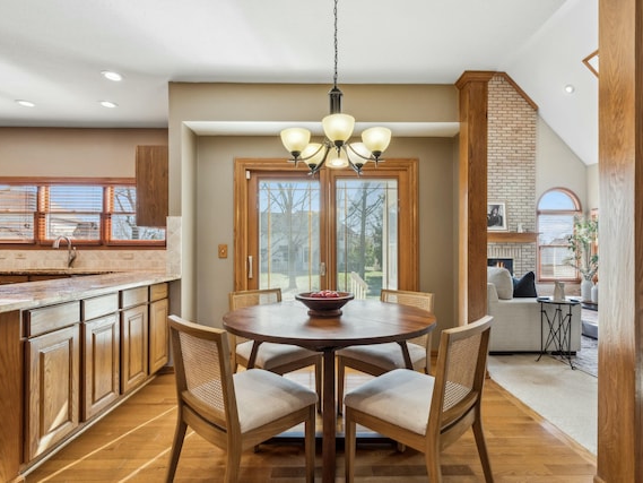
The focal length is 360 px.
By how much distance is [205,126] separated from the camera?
3402mm

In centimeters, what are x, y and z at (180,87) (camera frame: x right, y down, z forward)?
(-124, -136, 325)

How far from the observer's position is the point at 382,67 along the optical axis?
9.62ft

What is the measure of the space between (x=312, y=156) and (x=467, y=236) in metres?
1.57

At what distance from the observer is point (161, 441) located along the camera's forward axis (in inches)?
86.3

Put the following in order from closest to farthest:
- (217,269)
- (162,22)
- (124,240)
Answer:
(162,22) → (217,269) → (124,240)

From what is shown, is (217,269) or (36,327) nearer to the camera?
(36,327)

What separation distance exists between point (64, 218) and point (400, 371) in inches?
173

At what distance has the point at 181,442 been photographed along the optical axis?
1.63 m

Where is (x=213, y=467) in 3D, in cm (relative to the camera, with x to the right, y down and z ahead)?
(-57, 120, 194)

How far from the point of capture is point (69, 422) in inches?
81.8

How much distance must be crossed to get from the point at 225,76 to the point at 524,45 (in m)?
2.38

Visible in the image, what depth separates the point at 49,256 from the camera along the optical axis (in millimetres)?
4378

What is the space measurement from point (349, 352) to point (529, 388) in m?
1.68

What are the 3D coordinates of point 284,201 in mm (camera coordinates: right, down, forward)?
(-387, -415, 3820)

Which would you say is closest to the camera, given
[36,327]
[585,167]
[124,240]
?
[36,327]

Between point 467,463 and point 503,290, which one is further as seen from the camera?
point 503,290

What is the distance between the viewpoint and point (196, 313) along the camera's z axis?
3.70 metres

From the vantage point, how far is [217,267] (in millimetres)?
3693

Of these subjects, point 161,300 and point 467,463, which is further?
point 161,300

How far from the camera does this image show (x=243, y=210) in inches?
146

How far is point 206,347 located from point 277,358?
89 centimetres

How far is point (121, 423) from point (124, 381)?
0.28 m
